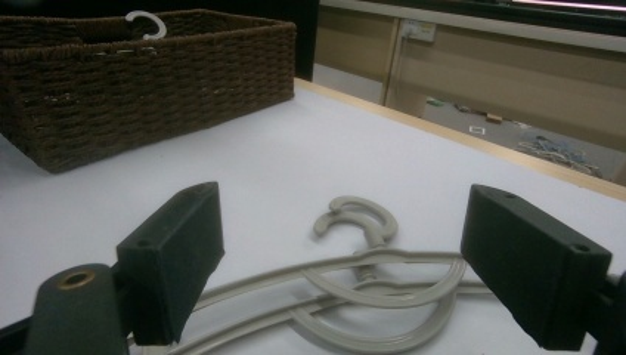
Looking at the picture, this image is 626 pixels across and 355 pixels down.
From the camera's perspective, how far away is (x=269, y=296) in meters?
0.229

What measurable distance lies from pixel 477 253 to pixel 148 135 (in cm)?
39.9

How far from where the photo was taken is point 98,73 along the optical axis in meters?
0.332

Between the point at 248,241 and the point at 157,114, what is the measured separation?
22.5cm

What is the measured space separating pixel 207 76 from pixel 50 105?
0.174 metres

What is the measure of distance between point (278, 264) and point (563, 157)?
2269 millimetres

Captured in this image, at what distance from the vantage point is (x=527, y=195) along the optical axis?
1.185ft

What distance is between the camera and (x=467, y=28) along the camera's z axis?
150.1 cm

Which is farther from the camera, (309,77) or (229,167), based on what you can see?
(309,77)

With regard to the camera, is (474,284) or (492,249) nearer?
(492,249)

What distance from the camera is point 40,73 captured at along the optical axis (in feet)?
0.988

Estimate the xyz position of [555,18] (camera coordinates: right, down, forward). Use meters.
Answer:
(0.956, -0.623, 1.252)

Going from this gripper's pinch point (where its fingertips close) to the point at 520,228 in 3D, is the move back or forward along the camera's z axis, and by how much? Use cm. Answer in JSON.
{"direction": "back", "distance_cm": 3.4}

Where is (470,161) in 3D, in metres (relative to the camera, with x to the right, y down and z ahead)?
(0.206, -0.020, 0.419)

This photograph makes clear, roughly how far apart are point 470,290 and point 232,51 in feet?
1.308

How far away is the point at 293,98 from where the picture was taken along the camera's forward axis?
22.54 inches

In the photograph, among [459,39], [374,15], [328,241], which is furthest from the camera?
[374,15]

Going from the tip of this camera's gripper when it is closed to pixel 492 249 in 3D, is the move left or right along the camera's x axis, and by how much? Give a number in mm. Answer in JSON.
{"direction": "right", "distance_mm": 41}

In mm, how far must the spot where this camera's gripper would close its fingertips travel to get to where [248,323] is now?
141

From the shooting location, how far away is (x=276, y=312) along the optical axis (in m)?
0.215

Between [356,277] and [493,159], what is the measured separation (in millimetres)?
300

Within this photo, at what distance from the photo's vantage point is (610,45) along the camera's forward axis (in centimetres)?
117.5

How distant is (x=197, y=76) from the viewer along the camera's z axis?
41.3cm

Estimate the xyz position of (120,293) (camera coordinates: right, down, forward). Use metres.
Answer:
(-0.037, 0.022, 0.061)

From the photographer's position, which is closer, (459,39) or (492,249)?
(492,249)

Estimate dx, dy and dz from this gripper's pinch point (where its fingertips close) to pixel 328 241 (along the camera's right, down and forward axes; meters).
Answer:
(0.005, 0.049, 0.167)

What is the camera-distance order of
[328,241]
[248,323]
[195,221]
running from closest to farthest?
[195,221]
[248,323]
[328,241]
